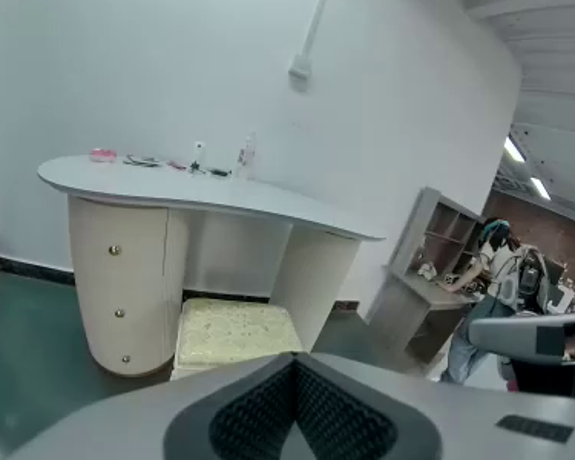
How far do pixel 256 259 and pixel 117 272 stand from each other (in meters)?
0.763

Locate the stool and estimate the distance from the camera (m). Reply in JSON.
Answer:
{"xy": [235, 330], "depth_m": 0.593}

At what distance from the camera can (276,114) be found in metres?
0.980

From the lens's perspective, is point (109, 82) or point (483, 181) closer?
point (109, 82)

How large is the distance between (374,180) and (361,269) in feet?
1.901

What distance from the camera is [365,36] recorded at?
0.952 meters

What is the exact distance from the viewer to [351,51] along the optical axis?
3.168 feet

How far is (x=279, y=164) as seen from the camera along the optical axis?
106.7 centimetres

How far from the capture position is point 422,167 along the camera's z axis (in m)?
1.330

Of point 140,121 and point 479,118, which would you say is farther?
point 479,118

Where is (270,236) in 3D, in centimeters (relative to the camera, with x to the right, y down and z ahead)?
(-8.8, 3.6, 120.6)

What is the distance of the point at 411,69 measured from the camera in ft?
3.548

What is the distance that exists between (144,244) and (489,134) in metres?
2.339

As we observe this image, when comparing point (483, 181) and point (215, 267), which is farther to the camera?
point (483, 181)

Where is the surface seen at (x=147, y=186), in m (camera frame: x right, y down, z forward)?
(-0.359, -0.116, 0.543)

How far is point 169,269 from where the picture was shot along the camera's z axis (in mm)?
656

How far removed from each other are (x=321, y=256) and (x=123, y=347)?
75.1cm

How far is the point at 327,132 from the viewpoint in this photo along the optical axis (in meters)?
1.080
